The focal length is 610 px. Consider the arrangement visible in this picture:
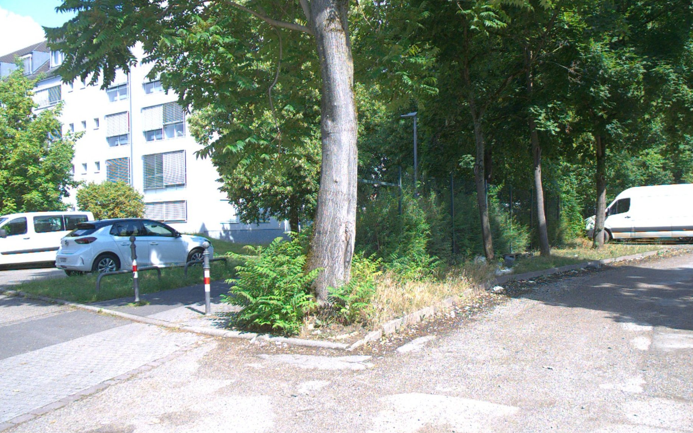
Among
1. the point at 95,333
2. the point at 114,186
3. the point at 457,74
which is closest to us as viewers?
the point at 95,333

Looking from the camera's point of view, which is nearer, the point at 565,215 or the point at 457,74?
the point at 457,74

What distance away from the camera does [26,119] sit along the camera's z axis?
29272mm

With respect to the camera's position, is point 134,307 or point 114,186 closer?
point 134,307

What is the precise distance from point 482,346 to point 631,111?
50.8 ft

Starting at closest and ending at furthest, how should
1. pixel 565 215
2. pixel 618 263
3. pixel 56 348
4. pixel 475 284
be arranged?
pixel 56 348 → pixel 475 284 → pixel 618 263 → pixel 565 215

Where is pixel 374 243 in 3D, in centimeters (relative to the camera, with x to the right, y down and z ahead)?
(48, 43, 1038)

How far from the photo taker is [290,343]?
726cm

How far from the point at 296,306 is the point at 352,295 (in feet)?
2.37

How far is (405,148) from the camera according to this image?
2290 cm

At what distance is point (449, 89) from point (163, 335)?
27.8ft

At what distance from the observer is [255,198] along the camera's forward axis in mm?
24155

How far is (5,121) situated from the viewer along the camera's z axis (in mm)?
27818

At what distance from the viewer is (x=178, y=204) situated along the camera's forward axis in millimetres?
40374

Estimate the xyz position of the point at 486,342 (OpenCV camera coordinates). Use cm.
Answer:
(165, 141, 720)

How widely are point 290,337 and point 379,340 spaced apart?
107 centimetres

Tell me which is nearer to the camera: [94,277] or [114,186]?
[94,277]

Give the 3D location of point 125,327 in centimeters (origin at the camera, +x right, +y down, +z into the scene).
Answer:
(-308, 148, 860)

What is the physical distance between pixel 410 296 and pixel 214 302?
366 cm

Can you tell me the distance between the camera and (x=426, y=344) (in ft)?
23.5

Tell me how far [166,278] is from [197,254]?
395cm

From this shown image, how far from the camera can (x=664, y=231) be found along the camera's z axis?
27.9 m

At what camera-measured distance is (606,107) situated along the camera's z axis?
60.0 ft
